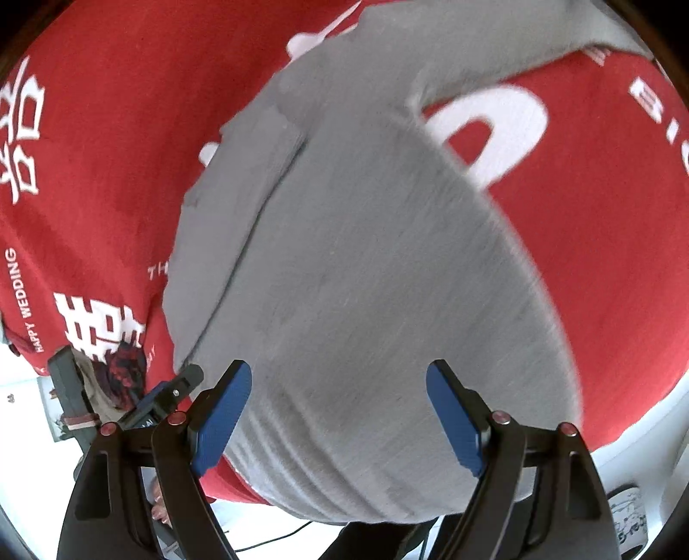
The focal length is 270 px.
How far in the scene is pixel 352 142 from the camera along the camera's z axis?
144 millimetres

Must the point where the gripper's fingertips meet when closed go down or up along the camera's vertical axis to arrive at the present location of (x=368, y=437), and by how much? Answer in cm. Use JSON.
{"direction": "down", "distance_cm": 5.6}

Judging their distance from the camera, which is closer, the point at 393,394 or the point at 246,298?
the point at 393,394

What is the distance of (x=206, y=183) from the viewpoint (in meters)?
0.302

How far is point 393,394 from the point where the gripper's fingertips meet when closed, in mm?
39

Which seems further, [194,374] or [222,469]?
[222,469]

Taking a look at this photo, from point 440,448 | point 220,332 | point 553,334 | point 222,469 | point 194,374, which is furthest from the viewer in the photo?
point 222,469

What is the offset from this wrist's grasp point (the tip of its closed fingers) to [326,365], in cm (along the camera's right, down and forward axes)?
(-1.0, 1.2, 4.2)

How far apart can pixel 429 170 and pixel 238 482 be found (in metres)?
0.534

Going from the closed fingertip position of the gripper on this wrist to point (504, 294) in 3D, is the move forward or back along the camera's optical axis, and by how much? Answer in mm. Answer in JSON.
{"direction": "back", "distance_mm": 21}

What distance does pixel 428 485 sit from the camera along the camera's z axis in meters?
0.131

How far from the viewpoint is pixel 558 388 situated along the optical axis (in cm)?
8.9

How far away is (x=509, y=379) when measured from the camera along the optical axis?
0.346 ft

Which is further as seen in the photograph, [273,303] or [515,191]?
[273,303]

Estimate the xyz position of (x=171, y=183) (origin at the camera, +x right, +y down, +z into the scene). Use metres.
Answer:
(-0.240, -0.155, 0.304)

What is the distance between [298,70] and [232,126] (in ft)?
0.411

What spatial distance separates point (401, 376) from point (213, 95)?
0.344 meters

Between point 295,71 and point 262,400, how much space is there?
0.299 metres

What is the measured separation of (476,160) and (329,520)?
13.31 inches

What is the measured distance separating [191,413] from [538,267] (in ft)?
0.537

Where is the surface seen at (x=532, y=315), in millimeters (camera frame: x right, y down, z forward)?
(90, 11, 100)

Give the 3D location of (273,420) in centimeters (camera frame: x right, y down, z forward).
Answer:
(-5.8, 11.1, 20.9)

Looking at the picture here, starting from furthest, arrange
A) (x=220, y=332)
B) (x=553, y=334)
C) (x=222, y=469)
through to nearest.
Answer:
(x=222, y=469) → (x=220, y=332) → (x=553, y=334)

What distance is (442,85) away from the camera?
0.378 ft

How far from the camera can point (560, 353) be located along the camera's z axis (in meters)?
0.091

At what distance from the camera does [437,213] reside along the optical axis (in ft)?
0.392

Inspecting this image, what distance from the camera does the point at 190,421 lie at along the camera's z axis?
6.9 centimetres
